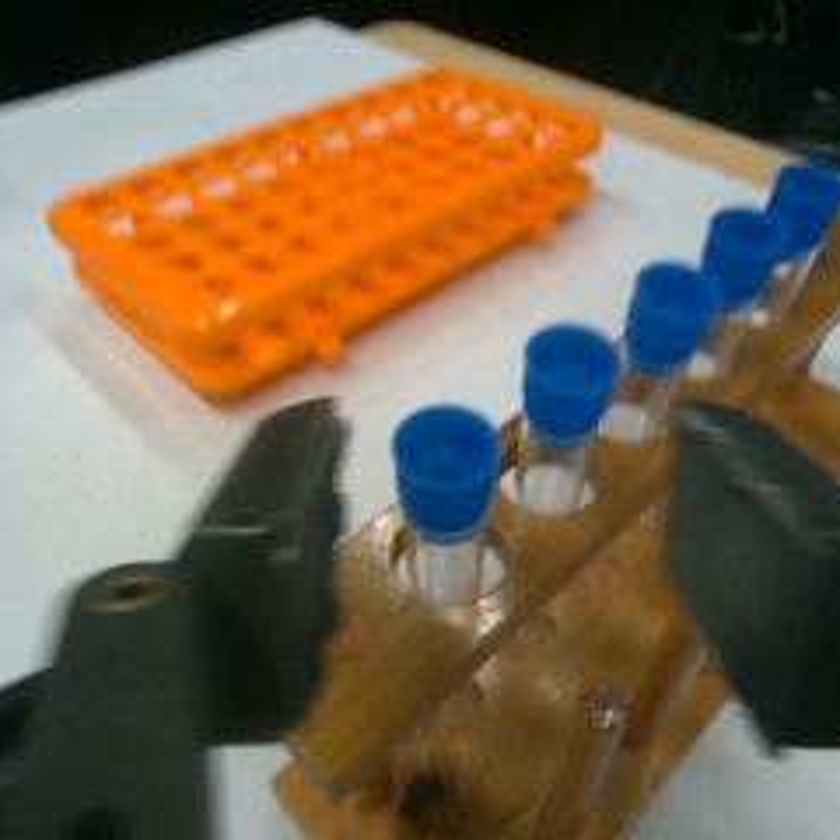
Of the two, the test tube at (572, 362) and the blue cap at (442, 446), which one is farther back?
That's the test tube.
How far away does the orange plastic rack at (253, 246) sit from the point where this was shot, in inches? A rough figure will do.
About 12in.
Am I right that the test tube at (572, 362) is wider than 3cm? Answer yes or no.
No.
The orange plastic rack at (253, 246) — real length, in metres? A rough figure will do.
Roughly 0.24m at its longest.
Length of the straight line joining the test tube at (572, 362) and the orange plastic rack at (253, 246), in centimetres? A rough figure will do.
The distance is about 20cm.
